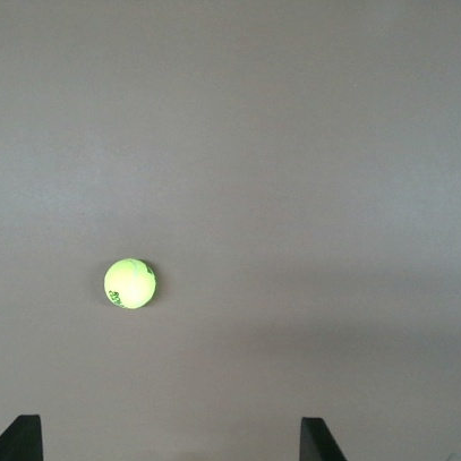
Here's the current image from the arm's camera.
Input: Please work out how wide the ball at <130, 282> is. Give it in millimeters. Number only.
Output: 68
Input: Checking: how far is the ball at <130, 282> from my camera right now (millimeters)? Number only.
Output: 580
